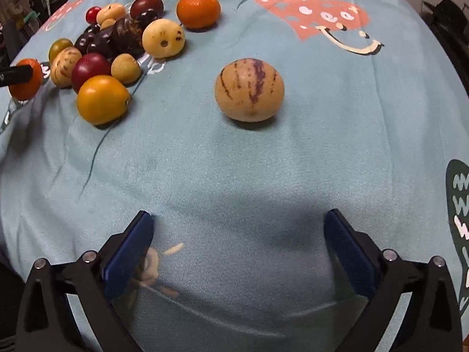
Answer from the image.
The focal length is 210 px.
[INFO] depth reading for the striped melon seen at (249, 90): 0.105 m
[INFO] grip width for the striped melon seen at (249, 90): 0.040 m
